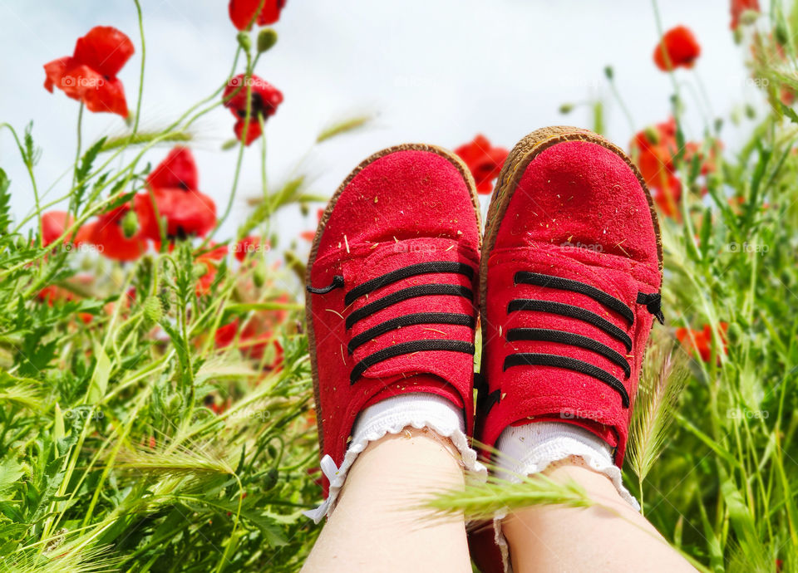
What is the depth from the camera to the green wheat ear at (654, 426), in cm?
47.3
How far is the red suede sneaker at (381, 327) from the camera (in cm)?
53.1
